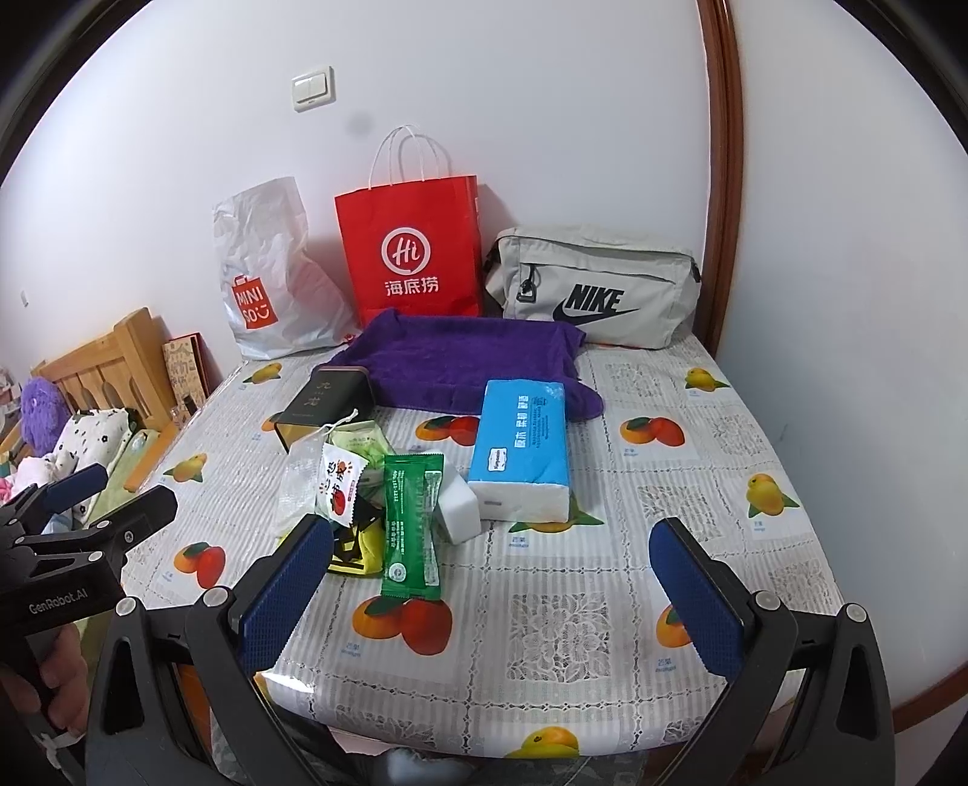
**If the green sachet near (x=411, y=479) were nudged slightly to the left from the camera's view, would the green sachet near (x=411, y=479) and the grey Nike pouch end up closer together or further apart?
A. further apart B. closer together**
A

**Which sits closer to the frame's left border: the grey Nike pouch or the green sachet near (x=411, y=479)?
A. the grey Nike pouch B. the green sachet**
B

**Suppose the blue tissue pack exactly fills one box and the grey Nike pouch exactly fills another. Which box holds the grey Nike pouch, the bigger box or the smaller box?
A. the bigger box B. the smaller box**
A

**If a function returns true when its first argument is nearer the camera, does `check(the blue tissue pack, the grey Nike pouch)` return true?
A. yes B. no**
A

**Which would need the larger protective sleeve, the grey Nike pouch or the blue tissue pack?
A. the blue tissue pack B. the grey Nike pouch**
B

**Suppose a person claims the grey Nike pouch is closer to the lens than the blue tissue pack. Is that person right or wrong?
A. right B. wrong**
B

